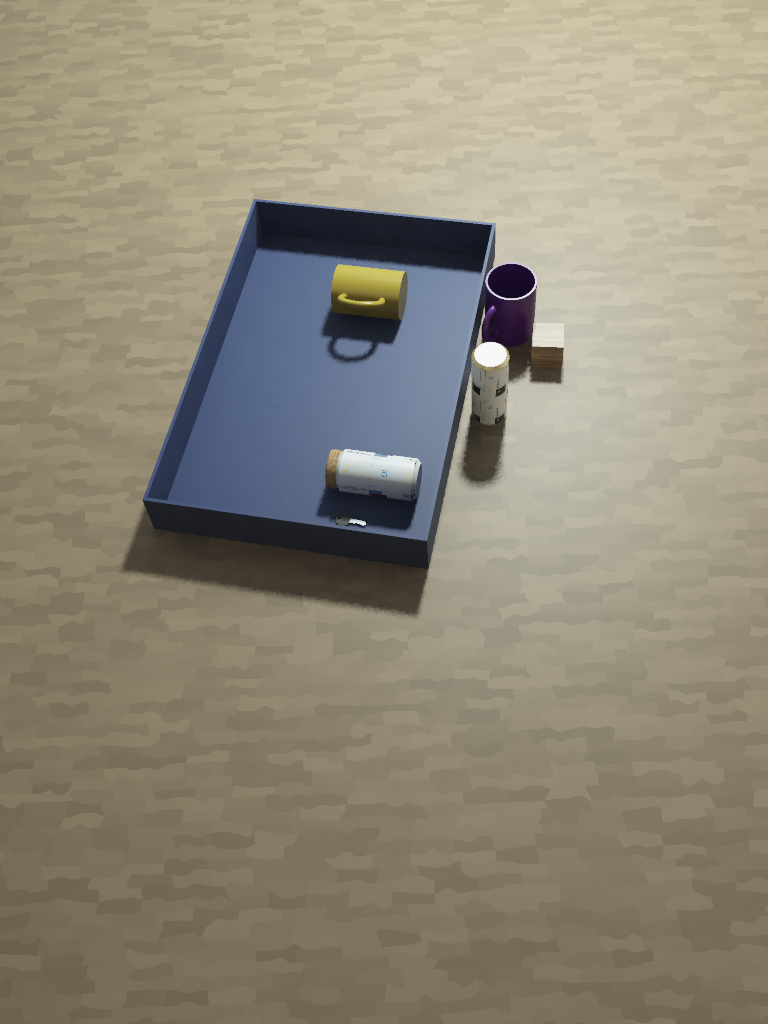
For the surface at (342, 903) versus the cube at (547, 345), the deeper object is the cube at (547, 345).
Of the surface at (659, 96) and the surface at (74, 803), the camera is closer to the surface at (74, 803).
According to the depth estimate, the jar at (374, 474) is 168 centimeters from the camera.
